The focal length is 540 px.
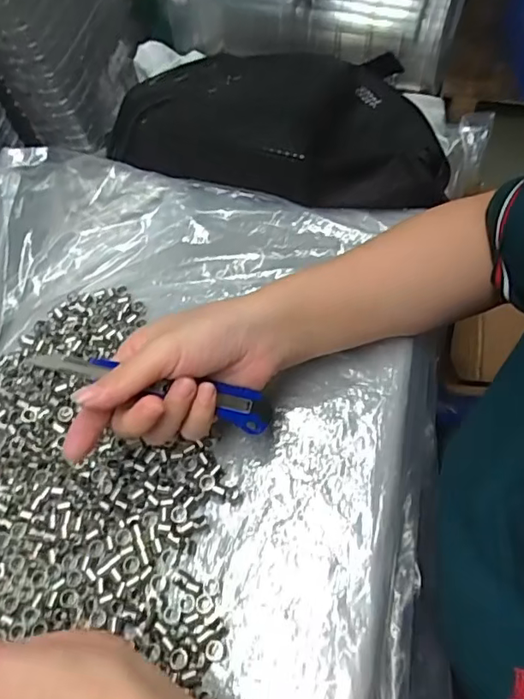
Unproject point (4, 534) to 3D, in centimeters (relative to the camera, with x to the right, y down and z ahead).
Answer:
(-16.6, 11.9, 34.9)

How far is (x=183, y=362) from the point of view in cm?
30.1

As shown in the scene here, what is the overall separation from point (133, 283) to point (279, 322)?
0.169m

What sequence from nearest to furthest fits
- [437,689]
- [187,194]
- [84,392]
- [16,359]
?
[84,392], [437,689], [16,359], [187,194]

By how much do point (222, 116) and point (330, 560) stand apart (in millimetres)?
341

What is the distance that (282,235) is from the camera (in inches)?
17.23

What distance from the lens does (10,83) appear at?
432 millimetres

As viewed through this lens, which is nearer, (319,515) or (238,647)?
(238,647)

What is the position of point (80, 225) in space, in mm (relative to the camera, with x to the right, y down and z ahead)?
(-156, -106, 463)

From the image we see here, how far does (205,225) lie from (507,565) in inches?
12.80

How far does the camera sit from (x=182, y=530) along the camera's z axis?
340 millimetres

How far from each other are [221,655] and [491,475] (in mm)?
181

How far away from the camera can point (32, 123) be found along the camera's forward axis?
1.519ft

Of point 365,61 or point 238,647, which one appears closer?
point 238,647

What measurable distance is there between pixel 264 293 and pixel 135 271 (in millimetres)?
161

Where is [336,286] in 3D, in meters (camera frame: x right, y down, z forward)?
(0.047, -0.040, 0.340)

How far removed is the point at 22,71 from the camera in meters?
0.424

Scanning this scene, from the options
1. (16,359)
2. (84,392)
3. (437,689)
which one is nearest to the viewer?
(84,392)

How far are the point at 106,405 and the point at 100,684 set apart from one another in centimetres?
12.9

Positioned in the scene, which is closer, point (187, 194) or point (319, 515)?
point (319, 515)

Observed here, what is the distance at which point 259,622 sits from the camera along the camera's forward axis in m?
0.316

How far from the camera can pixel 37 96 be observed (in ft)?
1.443

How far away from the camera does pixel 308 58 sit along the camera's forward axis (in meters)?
0.485
